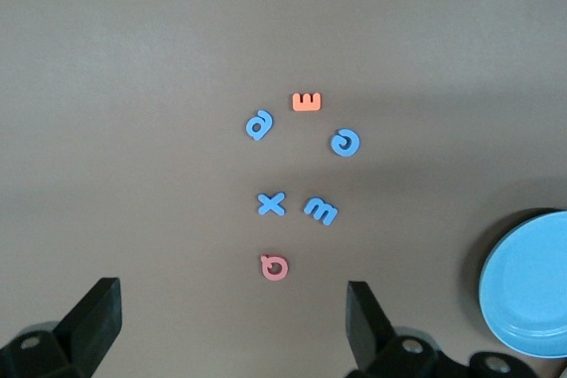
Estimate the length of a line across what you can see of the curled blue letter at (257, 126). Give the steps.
Actual size ≈ 3.5 cm
Edges: (250, 135), (270, 113)
Size in the image = √((270 − 250)² + (135 − 113)²) = 30 px
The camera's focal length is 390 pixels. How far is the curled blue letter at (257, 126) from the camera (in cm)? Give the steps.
Distance from the camera = focal length × actual size / size in the image = 390 × 3.5 / 30 = 45.5 cm
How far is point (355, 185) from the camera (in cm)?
47.5
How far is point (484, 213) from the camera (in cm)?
48.1
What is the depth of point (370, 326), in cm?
11.7
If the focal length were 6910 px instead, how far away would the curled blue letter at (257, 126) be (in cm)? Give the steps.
Distance from the camera = focal length × actual size / size in the image = 6910 × 3.5 / 30 = 806.2 cm
